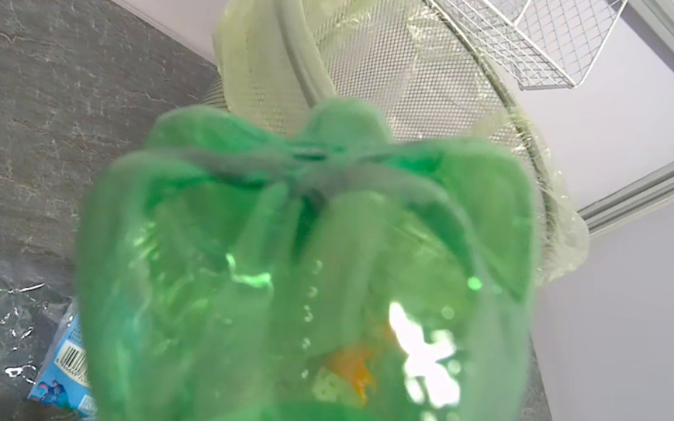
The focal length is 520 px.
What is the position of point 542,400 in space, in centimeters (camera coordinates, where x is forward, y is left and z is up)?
(84.2, -30.2, -26.4)

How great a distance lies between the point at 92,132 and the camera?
0.49 metres

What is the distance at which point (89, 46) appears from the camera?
534 mm

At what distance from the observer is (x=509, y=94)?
45.4 cm

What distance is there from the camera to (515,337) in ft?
0.27

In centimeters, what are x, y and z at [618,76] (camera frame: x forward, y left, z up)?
(74.6, -37.7, 17.3)

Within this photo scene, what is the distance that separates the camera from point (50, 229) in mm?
423

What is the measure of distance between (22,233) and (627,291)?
2.812ft

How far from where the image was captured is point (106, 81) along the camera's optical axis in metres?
0.53

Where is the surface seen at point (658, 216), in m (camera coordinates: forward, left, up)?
(0.889, -0.501, -0.005)

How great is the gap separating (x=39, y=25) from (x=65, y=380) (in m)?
0.35

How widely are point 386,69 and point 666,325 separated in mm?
618

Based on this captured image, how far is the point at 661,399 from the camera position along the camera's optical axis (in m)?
0.79

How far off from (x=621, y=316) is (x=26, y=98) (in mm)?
870

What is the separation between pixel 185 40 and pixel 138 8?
6.7cm

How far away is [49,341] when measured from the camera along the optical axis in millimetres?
342

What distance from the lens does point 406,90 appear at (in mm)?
481
